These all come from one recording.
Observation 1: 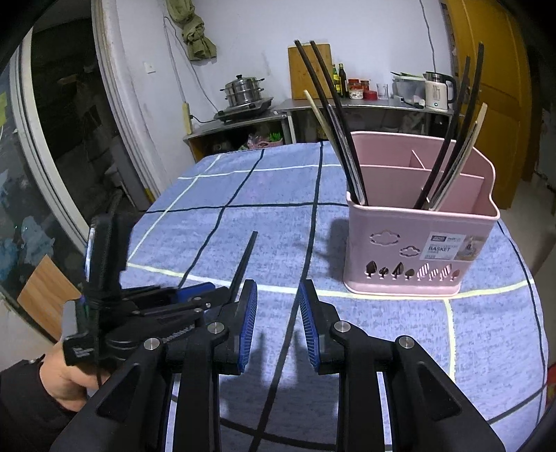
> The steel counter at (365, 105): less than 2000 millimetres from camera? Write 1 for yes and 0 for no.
1
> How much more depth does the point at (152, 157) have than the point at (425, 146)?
936 millimetres.
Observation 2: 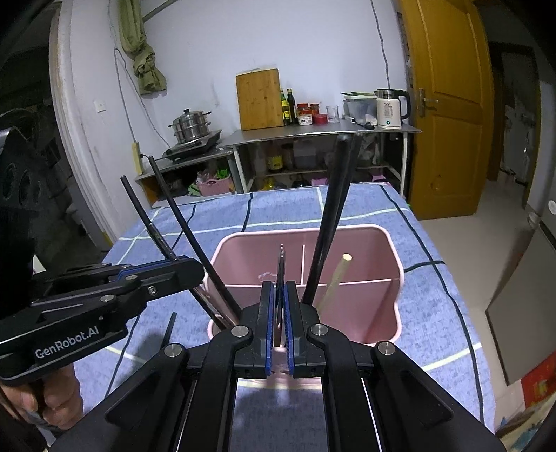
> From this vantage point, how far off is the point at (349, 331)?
189 millimetres.
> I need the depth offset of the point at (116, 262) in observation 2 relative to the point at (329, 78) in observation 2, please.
-800 millimetres.
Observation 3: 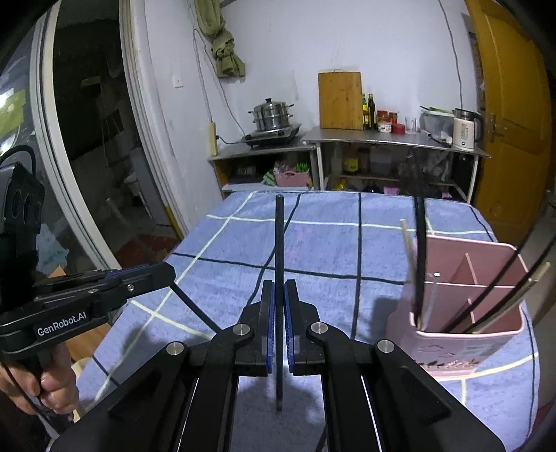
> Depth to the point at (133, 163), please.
1592 millimetres.
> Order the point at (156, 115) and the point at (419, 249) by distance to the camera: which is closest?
The point at (419, 249).
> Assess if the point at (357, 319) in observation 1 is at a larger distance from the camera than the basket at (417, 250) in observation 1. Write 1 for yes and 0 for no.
1
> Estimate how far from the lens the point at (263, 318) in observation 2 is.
84 millimetres.
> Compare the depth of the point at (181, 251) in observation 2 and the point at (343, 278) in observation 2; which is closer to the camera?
The point at (343, 278) in observation 2.
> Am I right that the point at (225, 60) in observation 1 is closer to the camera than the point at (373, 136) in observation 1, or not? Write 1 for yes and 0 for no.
0
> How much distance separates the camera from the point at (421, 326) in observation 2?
204 millimetres.
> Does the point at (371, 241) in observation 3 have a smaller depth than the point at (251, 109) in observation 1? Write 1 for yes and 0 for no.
1
